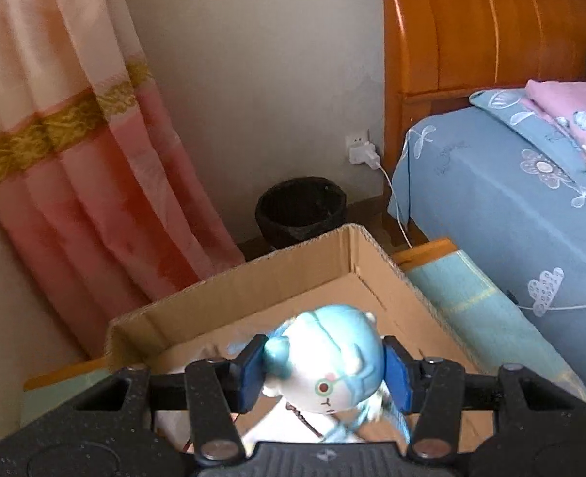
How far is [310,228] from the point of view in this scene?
37.09 inches

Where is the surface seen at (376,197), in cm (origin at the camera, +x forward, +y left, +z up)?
(127.8, -30.1, 14.9)

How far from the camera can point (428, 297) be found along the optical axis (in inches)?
13.69

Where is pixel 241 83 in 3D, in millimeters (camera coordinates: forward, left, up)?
(878, 139, 403)

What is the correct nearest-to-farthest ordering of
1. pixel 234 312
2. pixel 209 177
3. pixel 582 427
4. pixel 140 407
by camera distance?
pixel 582 427, pixel 140 407, pixel 234 312, pixel 209 177

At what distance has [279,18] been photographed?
80.8cm

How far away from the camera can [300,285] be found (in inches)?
13.91

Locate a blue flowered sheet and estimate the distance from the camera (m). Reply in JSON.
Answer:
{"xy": [548, 223], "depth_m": 0.563}

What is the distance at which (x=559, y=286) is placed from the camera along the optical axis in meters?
0.551

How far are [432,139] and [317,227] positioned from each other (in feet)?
1.235

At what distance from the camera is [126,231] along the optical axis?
0.554 meters

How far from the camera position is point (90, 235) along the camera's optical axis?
516 mm

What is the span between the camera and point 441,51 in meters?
0.815

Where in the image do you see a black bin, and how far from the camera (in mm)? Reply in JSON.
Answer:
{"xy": [301, 213], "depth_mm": 1114}

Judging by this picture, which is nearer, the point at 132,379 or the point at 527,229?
the point at 132,379

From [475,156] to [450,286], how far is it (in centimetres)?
52.7

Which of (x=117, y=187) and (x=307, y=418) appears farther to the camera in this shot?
(x=117, y=187)

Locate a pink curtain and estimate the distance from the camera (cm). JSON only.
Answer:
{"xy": [78, 165], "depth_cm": 45.6}

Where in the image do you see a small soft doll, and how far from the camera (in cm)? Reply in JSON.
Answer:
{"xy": [330, 364], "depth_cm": 12.3}

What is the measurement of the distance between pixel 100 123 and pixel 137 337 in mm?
333

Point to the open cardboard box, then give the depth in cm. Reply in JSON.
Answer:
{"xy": [253, 281], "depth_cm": 32.8}

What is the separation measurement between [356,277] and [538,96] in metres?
0.775
